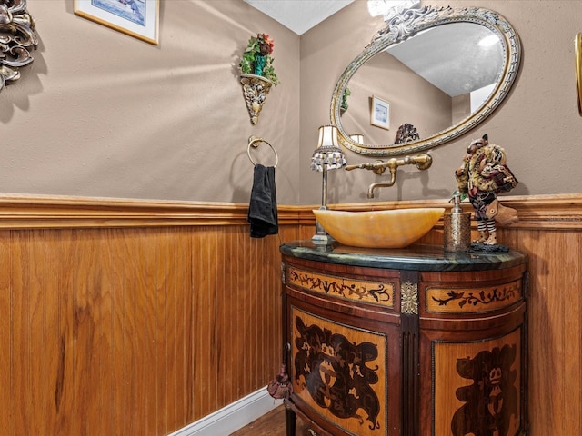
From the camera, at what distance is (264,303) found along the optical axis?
163 cm

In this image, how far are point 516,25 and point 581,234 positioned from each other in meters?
0.81

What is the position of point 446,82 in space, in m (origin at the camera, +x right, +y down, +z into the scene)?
(0.70, -0.61, 1.27)

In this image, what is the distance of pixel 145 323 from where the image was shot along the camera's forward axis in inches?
47.2

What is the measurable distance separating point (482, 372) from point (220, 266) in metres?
1.13

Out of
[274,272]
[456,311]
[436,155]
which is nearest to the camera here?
[456,311]

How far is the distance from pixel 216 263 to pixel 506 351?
119 cm

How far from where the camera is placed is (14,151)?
936mm

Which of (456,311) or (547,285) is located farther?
(547,285)

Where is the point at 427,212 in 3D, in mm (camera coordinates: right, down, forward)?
(473, -20, 974)

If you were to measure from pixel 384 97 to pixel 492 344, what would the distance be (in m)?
1.19

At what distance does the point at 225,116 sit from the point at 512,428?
1.70 meters

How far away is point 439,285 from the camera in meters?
0.79

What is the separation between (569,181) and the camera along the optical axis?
3.20 feet

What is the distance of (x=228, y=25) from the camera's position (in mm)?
1495

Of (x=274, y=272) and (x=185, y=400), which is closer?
(x=185, y=400)

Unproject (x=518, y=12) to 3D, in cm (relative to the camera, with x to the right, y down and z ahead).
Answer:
(87, -79, 108)

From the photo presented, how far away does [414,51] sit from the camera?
1.37m

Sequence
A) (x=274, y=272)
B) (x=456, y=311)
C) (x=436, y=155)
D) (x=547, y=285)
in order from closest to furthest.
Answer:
(x=456, y=311) → (x=547, y=285) → (x=436, y=155) → (x=274, y=272)

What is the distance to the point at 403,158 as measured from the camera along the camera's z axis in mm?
1376

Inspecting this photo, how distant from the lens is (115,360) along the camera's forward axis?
1120 mm

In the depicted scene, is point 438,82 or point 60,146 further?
point 438,82

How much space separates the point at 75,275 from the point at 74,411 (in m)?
0.49
